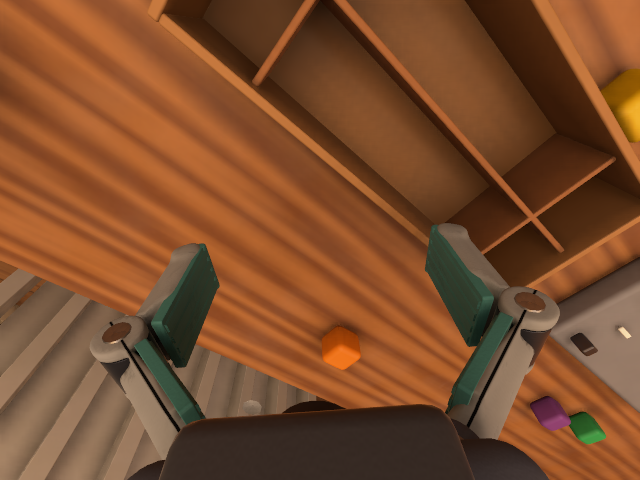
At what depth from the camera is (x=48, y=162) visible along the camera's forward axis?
17.6cm

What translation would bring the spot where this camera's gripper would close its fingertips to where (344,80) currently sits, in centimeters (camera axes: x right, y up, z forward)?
(1.3, 8.8, 1.7)

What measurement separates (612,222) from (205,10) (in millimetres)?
225

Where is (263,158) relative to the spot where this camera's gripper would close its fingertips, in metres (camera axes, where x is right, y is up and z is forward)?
(-0.033, 0.055, 0.043)

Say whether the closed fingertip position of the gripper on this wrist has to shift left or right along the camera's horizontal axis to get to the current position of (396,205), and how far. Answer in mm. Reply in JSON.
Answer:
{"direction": "right", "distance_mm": 39}

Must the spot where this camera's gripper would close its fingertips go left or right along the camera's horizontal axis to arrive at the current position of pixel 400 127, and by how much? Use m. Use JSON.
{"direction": "right", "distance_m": 0.045}

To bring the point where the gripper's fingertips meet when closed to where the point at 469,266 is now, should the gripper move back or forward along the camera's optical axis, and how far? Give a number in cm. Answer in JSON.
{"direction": "back", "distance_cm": 3.3}

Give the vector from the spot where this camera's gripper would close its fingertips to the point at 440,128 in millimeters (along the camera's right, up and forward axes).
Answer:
(62, 64, 19)

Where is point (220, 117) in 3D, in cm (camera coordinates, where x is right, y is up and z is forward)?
(-5.4, 6.7, 16.5)

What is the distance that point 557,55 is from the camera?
0.372 ft

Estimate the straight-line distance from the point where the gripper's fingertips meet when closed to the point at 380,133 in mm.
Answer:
81

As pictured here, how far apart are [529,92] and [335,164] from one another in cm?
11.5

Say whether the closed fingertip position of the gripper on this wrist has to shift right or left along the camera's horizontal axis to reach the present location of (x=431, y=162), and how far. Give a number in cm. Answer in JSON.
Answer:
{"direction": "right", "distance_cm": 6.6}

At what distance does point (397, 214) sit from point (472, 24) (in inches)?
3.74

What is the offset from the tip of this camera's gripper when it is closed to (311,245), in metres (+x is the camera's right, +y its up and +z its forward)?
(-0.006, 0.003, 0.079)

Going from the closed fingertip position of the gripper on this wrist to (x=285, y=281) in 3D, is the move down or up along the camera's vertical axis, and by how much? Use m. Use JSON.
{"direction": "down", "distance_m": 0.025}

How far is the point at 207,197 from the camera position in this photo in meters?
0.192

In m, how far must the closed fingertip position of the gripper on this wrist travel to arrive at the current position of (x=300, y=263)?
0.090

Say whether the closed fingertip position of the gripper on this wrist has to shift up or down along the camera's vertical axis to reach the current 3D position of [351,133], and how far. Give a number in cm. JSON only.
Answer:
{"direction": "up", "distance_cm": 6.6}

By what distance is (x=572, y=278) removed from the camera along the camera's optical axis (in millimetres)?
241
